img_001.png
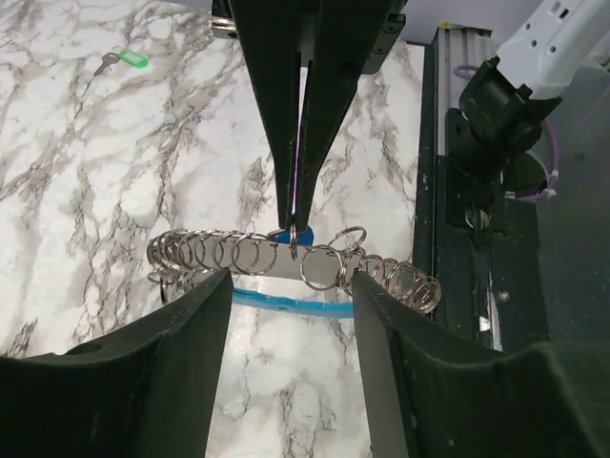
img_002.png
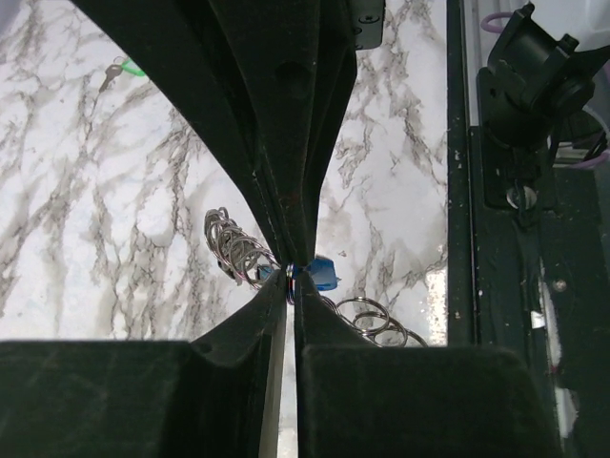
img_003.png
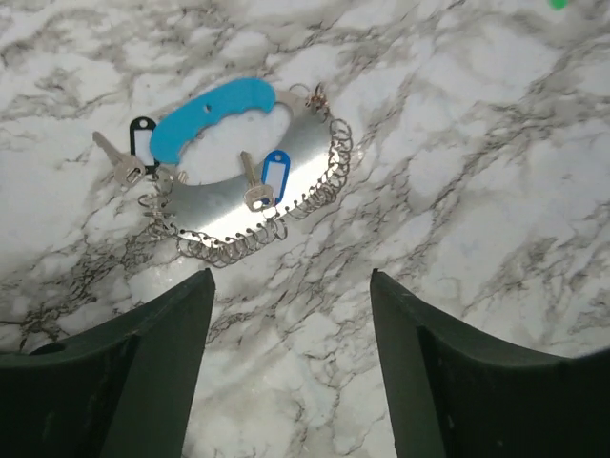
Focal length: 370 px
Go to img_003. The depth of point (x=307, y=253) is 13.2 inches.
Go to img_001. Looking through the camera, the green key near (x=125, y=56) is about 22.3 inches away.
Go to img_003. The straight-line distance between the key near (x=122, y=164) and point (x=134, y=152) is 0.6 inches.
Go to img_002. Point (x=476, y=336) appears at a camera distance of 14.0 inches.
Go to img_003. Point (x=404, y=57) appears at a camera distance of 14.3 inches.
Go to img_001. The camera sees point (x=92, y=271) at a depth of 15.8 inches.
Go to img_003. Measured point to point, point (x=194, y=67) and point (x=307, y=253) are 7.5 inches apart.
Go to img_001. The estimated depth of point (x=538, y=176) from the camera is 19.9 inches.
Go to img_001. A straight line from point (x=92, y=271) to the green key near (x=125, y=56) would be 14.0 inches long.
